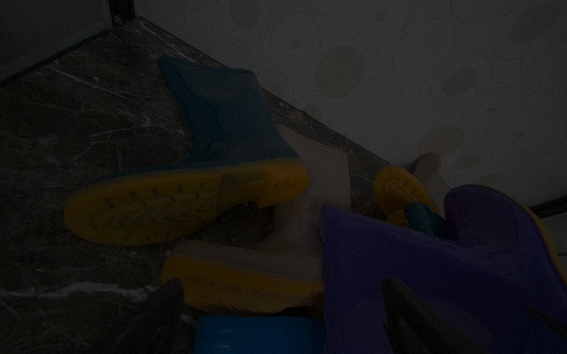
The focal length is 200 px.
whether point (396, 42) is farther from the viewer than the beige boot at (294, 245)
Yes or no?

Yes

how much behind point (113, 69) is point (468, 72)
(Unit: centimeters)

Roughly 10.8 cm

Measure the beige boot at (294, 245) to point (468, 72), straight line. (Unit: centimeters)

Roughly 48.6 cm

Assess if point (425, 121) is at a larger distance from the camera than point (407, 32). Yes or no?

Yes

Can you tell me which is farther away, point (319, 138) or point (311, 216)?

Point (319, 138)

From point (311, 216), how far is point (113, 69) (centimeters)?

Roughly 35.1 cm

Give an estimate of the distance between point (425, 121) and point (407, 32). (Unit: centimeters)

Roughly 21.3 cm

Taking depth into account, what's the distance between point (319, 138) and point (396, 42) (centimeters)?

Roughly 22.1 cm

